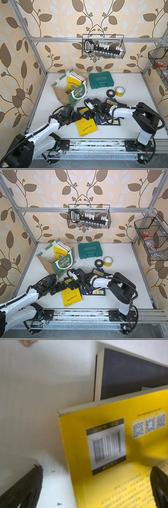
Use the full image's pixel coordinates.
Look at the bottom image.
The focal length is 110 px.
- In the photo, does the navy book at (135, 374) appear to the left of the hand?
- No
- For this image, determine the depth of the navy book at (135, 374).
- 4 inches
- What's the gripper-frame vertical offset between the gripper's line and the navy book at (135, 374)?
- 3 inches up
